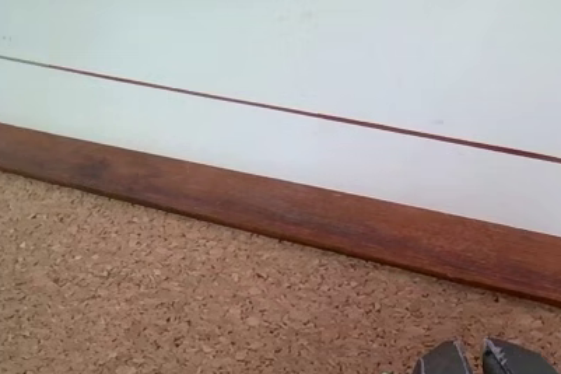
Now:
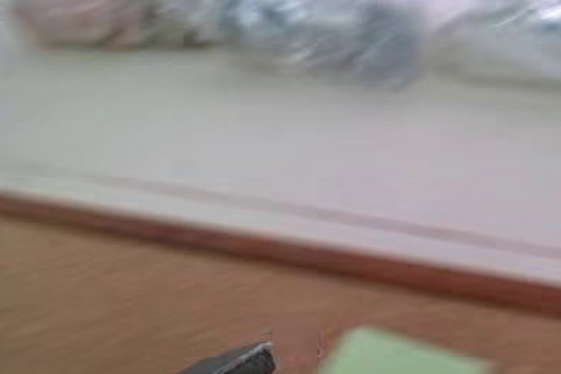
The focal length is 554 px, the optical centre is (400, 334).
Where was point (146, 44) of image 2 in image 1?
out of view
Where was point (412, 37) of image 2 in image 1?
out of view
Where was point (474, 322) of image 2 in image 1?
out of view
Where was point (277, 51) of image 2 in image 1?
out of view
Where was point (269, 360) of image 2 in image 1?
on the gripper
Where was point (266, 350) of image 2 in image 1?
on the gripper
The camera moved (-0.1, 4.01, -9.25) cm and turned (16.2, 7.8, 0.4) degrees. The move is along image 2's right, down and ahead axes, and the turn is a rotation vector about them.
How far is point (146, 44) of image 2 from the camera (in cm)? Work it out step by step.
Same point in image 1: out of view, so can't triangulate
Estimated depth ≈ 49.6 cm
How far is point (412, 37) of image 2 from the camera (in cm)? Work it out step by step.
Same point in image 1: out of view, so can't triangulate
Estimated depth ≈ 41.6 cm
